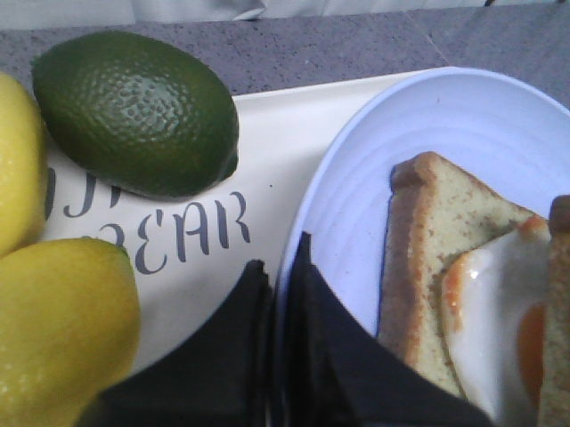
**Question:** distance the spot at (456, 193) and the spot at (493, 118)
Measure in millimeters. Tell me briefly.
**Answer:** Between the spot at (456, 193) and the spot at (493, 118), the distance is 46 mm.

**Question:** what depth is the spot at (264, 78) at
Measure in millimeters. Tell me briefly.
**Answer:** Measured from the camera, the spot at (264, 78) is 296 mm away.

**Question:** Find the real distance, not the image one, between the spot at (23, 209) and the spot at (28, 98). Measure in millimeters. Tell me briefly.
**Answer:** From the spot at (23, 209) to the spot at (28, 98) it is 44 mm.

